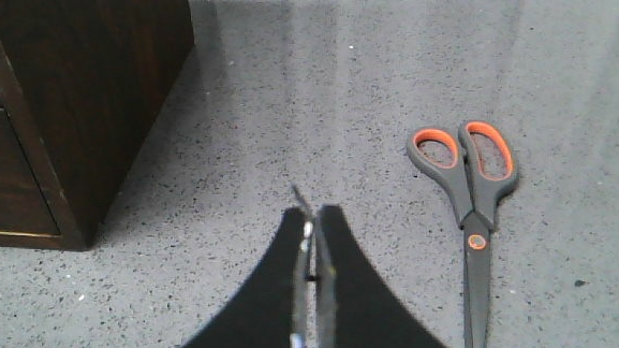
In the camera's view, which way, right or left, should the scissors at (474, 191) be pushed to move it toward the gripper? Left.
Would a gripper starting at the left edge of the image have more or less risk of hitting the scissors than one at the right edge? Less.
